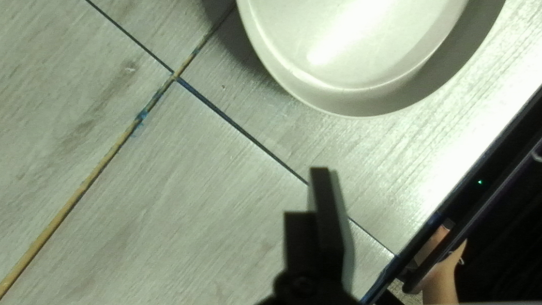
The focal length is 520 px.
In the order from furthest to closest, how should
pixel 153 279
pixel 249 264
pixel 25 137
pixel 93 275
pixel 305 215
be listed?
1. pixel 249 264
2. pixel 153 279
3. pixel 93 275
4. pixel 25 137
5. pixel 305 215

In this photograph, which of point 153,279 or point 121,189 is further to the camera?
point 153,279

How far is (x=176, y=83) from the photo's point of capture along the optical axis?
36.5 centimetres

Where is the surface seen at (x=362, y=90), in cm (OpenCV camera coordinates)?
(7.5, -5.0, 43.1)

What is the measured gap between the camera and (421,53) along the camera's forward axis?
17.59 inches

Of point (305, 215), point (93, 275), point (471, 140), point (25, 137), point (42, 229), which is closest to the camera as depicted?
point (305, 215)

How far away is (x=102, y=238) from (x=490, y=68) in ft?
1.233

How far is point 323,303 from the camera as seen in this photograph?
99mm

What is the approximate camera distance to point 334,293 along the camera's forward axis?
101 mm

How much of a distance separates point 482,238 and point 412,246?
47.9 centimetres

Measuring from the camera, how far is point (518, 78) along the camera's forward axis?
1.698ft

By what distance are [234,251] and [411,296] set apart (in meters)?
0.245

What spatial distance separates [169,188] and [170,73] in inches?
3.38

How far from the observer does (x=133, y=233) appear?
391 millimetres

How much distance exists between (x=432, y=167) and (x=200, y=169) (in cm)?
24.0

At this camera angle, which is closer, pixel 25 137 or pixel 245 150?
pixel 25 137

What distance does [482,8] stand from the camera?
1.459ft

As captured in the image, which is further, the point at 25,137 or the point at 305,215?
the point at 25,137

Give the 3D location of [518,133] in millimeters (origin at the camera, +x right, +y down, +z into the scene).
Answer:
(257, -19, 545)

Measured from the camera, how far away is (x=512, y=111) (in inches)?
20.93

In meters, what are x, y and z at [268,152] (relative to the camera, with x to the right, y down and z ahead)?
(-0.002, 0.000, 0.423)

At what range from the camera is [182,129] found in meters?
0.380

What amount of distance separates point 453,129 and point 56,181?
1.166 feet
